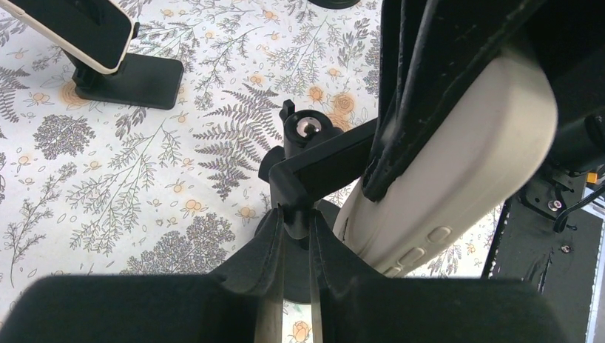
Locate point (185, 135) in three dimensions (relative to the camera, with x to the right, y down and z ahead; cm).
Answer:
(-14.0, -4.3, 38.0)

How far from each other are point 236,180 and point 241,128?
68 millimetres

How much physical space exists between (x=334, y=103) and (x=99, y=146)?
0.289 m

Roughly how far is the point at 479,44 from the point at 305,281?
266mm

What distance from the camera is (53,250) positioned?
12.43 inches

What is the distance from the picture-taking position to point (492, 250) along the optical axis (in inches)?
14.87

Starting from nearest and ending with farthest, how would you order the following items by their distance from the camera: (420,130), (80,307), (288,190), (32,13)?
(80,307), (420,130), (288,190), (32,13)

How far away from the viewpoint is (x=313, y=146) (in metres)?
0.158

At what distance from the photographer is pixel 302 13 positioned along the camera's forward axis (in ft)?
1.559

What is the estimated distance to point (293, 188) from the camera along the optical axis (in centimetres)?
13.4

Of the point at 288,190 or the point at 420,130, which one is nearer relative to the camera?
the point at 420,130

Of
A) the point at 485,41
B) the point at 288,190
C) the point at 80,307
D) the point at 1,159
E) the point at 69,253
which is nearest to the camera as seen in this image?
the point at 80,307

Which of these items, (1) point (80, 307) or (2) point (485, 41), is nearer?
(1) point (80, 307)

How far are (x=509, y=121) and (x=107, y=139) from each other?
15.92 inches

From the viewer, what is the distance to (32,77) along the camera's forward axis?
0.382 metres

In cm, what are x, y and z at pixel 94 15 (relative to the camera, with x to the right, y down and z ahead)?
(-20.4, -15.2, 31.1)

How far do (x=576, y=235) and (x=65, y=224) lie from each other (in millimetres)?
594

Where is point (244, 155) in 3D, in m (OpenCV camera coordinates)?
(-0.069, -0.018, 0.379)

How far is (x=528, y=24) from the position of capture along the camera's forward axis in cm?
7.5

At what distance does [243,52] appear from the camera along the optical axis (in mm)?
436

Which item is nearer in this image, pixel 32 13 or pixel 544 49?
pixel 544 49

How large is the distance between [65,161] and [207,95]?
17.4cm

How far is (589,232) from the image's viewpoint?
39.7cm
